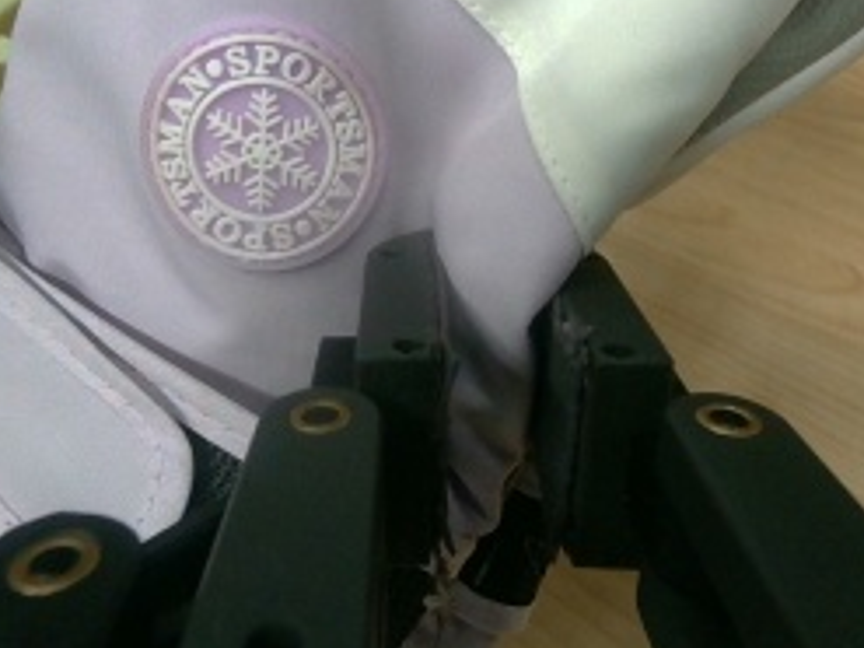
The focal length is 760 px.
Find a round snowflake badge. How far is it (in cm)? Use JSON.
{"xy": [260, 131], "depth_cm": 8.4}
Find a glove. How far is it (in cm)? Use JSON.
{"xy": [365, 43], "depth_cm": 8.3}
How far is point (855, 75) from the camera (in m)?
0.263
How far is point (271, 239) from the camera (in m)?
0.087
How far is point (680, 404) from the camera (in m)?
0.072
